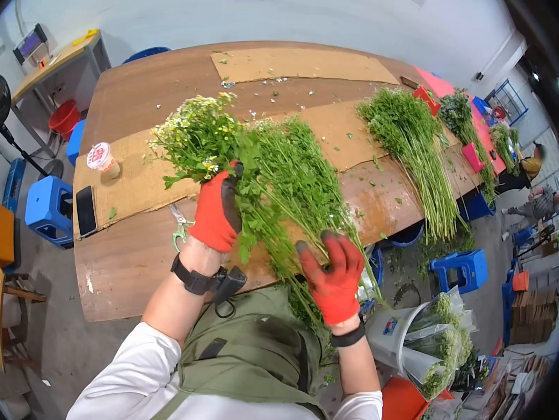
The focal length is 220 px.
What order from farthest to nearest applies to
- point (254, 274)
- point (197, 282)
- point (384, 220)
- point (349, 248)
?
point (384, 220), point (254, 274), point (349, 248), point (197, 282)

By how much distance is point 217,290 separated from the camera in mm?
302

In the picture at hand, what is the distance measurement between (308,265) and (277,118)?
24.11 inches

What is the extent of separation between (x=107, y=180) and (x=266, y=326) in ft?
2.094

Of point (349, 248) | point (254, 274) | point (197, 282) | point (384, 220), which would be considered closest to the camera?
point (197, 282)

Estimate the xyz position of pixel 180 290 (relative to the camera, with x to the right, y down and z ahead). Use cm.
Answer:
(-13.9, 11.6, 26.7)

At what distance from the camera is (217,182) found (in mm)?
279

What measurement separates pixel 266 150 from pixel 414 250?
160.2cm

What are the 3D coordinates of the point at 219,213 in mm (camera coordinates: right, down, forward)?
(-78, 5, 271)

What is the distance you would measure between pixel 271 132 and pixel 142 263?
0.542 meters

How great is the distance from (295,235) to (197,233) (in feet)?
1.228

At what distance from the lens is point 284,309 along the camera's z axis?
0.654 meters

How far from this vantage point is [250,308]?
1.668 ft

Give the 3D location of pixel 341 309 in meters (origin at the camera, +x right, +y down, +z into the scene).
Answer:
(0.110, 0.169, 0.330)

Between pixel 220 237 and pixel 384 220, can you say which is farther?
pixel 384 220

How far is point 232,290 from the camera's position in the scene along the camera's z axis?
0.303 meters

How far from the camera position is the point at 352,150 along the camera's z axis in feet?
2.486

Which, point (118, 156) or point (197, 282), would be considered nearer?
point (197, 282)

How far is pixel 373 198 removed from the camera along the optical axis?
28.56 inches

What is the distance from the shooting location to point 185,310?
0.896 feet

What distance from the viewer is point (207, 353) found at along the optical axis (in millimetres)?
349

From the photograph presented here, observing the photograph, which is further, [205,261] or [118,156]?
[118,156]

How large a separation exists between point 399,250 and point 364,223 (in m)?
1.129
